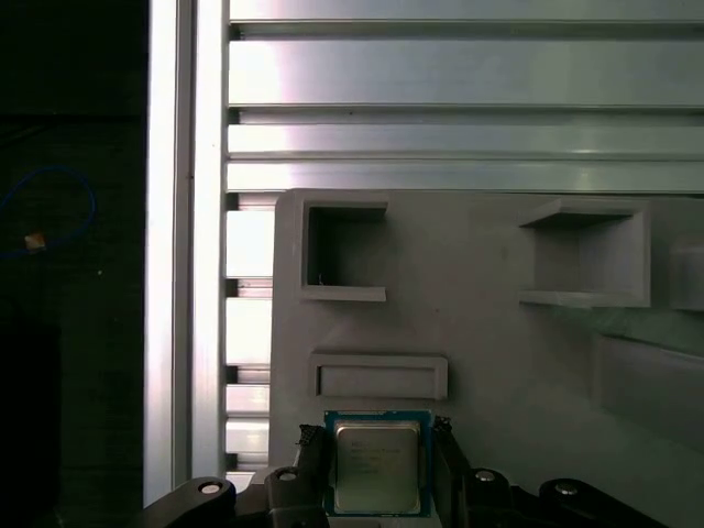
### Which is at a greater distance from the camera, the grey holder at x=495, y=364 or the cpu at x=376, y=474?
the grey holder

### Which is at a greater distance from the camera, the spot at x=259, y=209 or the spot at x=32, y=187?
the spot at x=32, y=187

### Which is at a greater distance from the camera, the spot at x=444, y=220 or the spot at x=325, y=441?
the spot at x=444, y=220

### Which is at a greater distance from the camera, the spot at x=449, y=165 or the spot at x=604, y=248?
the spot at x=449, y=165

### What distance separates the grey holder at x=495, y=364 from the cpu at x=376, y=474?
7.9 centimetres

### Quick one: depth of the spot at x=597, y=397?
18.9 centimetres

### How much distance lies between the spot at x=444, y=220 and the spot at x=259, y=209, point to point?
8.5 centimetres

